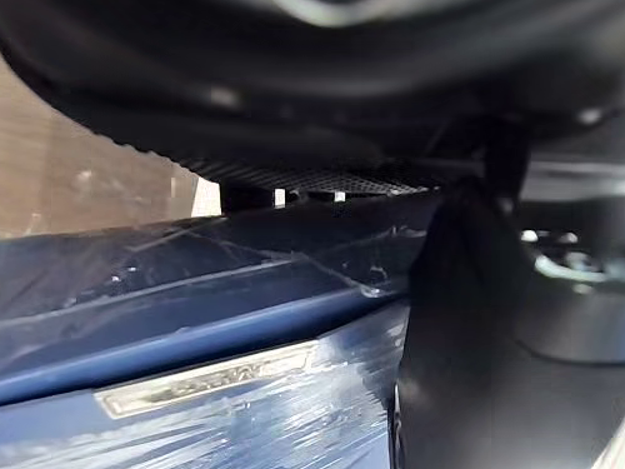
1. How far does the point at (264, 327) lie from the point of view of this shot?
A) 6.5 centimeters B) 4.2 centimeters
A
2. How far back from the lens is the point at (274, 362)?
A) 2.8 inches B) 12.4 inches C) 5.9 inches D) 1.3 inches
A
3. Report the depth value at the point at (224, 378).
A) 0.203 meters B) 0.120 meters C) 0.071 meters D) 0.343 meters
C
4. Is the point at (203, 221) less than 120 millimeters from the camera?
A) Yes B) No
A
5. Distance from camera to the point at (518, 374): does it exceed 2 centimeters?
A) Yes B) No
A
